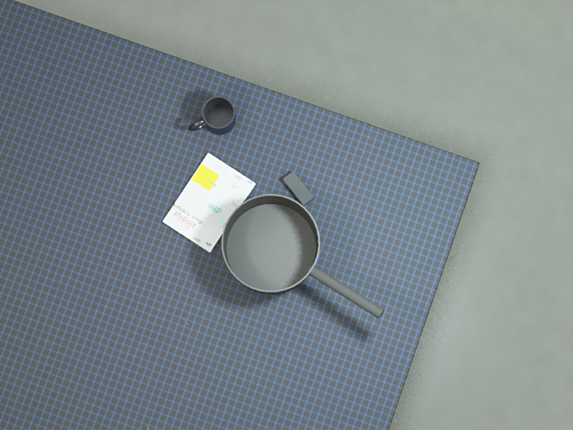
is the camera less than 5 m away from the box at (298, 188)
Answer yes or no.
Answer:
yes
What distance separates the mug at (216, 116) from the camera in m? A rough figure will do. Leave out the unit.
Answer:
3.1
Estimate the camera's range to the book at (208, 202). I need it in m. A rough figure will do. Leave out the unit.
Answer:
3.1
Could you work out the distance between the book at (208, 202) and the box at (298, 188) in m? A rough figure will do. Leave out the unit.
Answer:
0.2
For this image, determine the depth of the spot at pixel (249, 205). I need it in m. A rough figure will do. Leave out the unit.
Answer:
3.0
